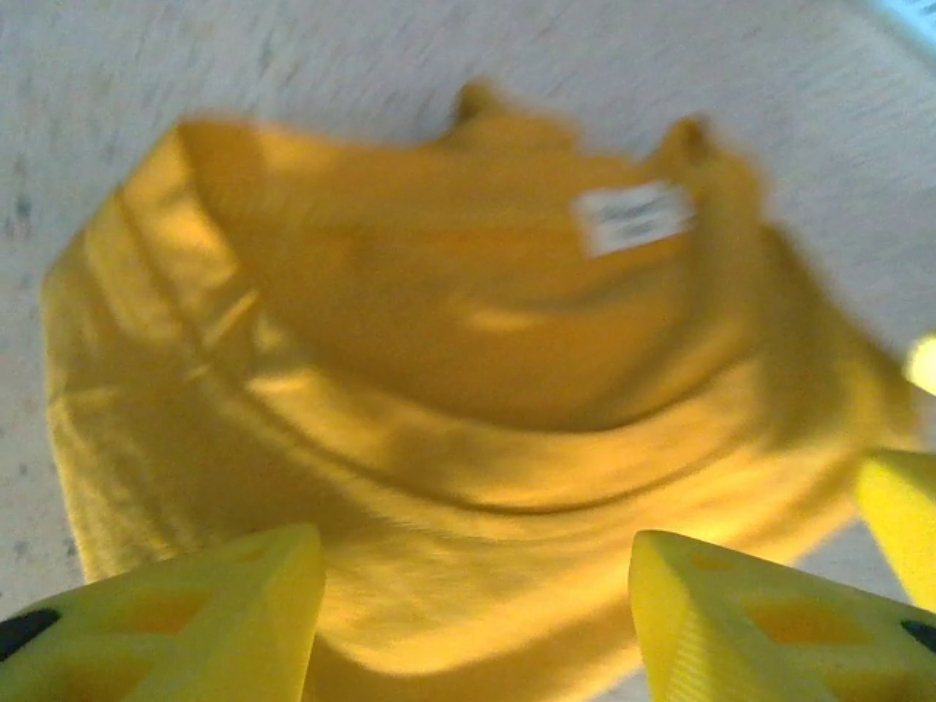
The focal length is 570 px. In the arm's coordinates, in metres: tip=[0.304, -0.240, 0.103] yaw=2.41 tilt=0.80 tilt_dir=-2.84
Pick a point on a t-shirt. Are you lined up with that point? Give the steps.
T-shirt: at (492, 350)
Spot straight below the gripper: (436, 546)
Gap right in the picture ≈ 0.012 m
Gap up in the picture ≈ 0.039 m
Picture right, in the arm's axes = (cos(yaw), sin(yaw)) = (cos(2.41), sin(2.41)) = (-0.744, 0.668)
Picture up, in the arm's axes = (-sin(yaw), cos(yaw)) = (-0.668, -0.744)
Move = gap right × picture right + gap up × picture up = 0.012 × (-0.744, 0.668) + 0.039 × (-0.668, -0.744) = (-0.035, -0.021) m
New position = tip + move = (0.304, -0.240) + (-0.035, -0.021) = (0.269, -0.261) m
Length of the move = √((-0.035)² + (-0.021)²) = 0.041 m
Lined up (within 0.02 m)? 0.041 ≥ 0.02, so no
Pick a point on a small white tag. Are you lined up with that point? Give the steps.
Small white tag: at (629, 218)
Spot straight below the gripper: (436, 546)
Gap right in the picture ≈ 0.055 m
Gap up in the picture ≈ 0.078 m
Picture right, in the arm's axes = (cos(yaw), sin(yaw)) = (cos(2.41), sin(2.41)) = (-0.744, 0.668)
Picture up, in the arm's axes = (-sin(yaw), cos(yaw)) = (-0.668, -0.744)
Move = gap right × picture right + gap up × picture up = 0.055 × (-0.744, 0.668) + 0.078 × (-0.668, -0.744) = (-0.093, -0.021) m
New position = tip + move = (0.304, -0.240) + (-0.093, -0.021) = (0.211, -0.261) m
Length of the move = √((-0.093)² + (-0.021)²) = 0.095 m
Lined up (within 0.02 m)? 0.095 ≥ 0.02, so no
